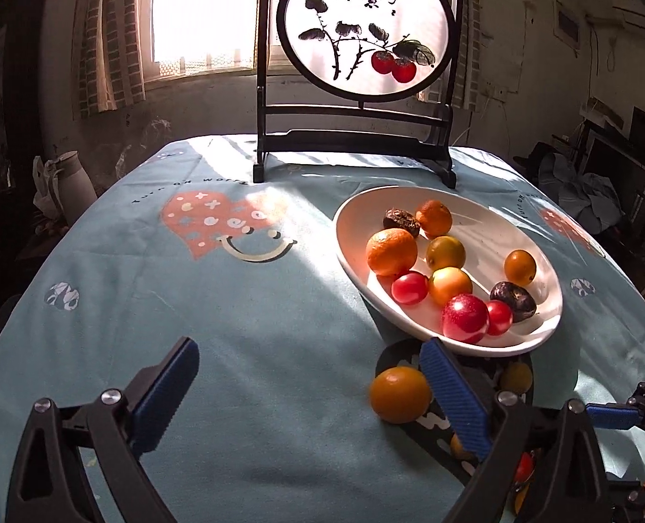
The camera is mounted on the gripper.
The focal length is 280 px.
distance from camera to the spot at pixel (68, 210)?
The camera is 23.0 inches from the spot at pixel (68, 210).
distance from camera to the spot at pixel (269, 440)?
The camera is 5.6 inches from the spot at pixel (269, 440).
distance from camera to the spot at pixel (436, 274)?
The camera is 8.7 inches from the spot at pixel (436, 274).
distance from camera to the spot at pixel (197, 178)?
The camera is 15.7 inches from the spot at pixel (197, 178).
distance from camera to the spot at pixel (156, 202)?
The camera is 12.6 inches from the spot at pixel (156, 202).
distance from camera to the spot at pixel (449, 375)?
The camera is 3.4 inches from the spot at pixel (449, 375).
